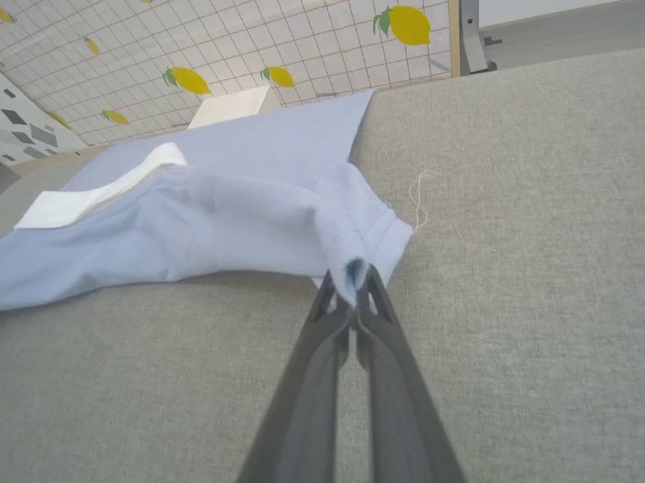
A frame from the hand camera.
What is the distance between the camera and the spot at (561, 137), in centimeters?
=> 22.2
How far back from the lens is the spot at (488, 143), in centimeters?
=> 24.2
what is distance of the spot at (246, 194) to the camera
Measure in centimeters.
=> 17.5
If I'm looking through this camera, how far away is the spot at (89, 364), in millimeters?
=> 253
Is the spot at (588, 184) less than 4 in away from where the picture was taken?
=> No.
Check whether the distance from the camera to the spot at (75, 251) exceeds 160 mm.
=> Yes.
